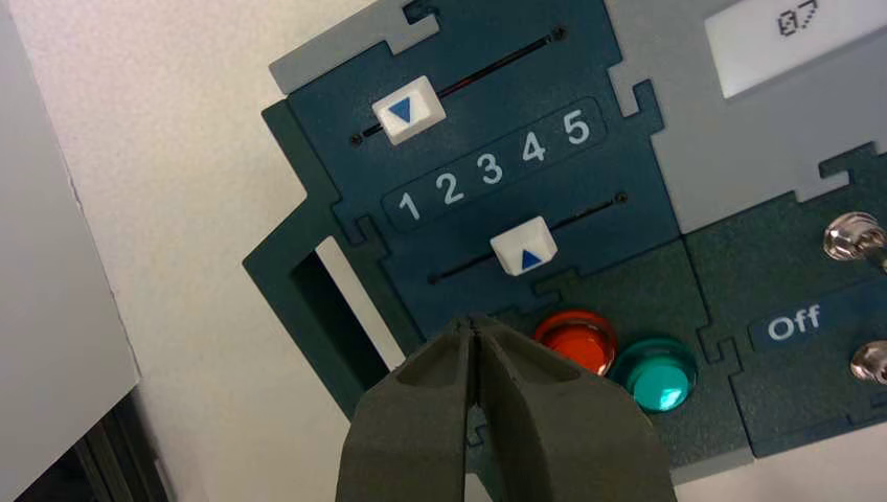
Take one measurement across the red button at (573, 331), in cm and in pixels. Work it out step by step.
Physical size: about 2.8 cm
Edge pixels: (548, 318), (615, 353)
Apparent size = sqrt((615 - 548)^2 + (353 - 318)^2) = 76 px
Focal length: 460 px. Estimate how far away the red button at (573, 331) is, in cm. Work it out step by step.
Distance = focal length * physical size / apparent size = 460 * 2.8 / 76 = 16.9 cm
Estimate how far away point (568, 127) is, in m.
0.144
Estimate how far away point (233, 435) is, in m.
0.310
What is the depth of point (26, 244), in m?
0.225
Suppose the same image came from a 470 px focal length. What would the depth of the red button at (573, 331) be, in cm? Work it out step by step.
Distance = focal length * physical size / apparent size = 470 * 2.8 / 76 = 17.3 cm
